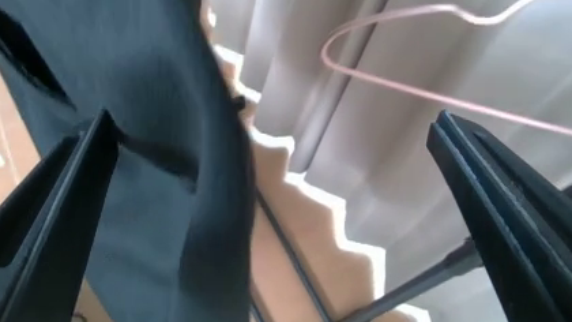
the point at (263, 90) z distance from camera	1.48 meters.
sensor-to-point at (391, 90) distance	1.01 meters.
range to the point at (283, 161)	1.42 meters.
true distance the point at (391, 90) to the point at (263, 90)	0.57 meters.
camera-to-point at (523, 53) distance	0.70 meters.
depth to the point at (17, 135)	1.25 meters.
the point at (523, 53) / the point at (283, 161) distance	0.82 meters.
